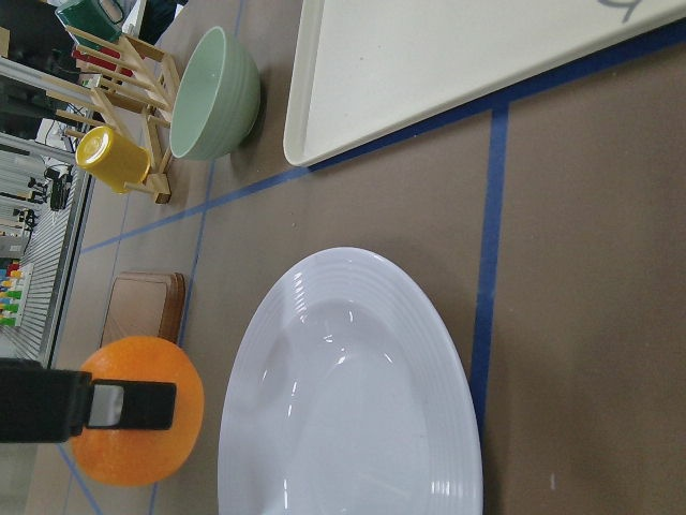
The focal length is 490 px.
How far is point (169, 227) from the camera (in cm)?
66.3
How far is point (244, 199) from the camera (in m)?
0.487
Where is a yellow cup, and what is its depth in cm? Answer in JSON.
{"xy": [105, 155], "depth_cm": 64.6}
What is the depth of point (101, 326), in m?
0.865
